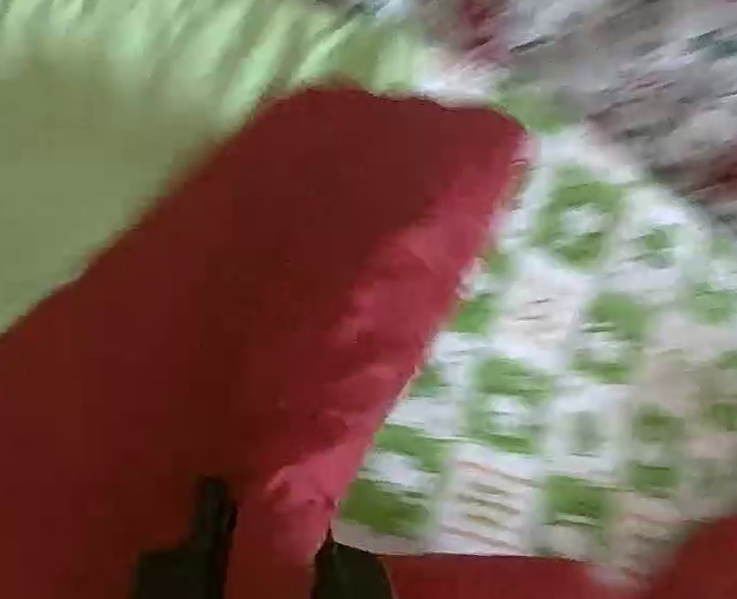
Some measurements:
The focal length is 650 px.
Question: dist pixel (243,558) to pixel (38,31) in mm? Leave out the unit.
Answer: 265

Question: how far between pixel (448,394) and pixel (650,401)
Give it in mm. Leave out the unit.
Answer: 105

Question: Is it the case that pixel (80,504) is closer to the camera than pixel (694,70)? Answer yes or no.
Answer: yes

